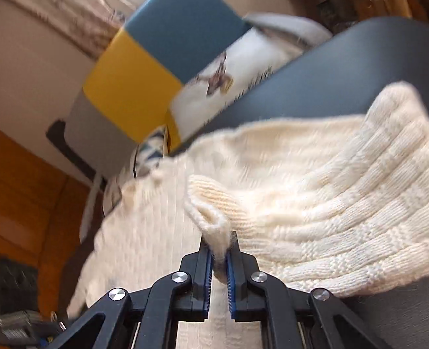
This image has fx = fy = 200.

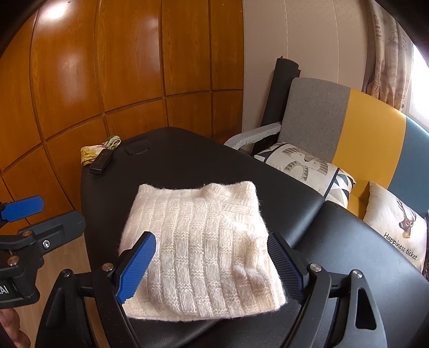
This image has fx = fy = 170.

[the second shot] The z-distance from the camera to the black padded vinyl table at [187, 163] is 543 mm.
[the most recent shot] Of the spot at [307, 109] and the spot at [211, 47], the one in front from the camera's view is the spot at [307, 109].
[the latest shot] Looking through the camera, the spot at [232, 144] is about 718 mm away.
